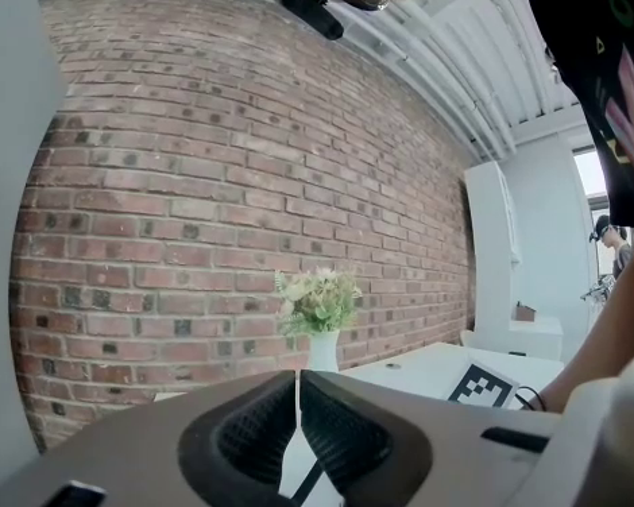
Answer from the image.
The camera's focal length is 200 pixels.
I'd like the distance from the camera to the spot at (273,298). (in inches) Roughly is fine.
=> 23 inches.
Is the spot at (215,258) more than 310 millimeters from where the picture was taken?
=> Yes.
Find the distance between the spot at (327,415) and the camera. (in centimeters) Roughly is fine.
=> 7 centimeters.
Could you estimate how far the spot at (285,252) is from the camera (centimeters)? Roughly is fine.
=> 63 centimeters.
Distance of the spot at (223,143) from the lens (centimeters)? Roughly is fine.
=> 55 centimeters.
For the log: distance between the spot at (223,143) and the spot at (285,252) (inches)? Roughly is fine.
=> 15 inches.
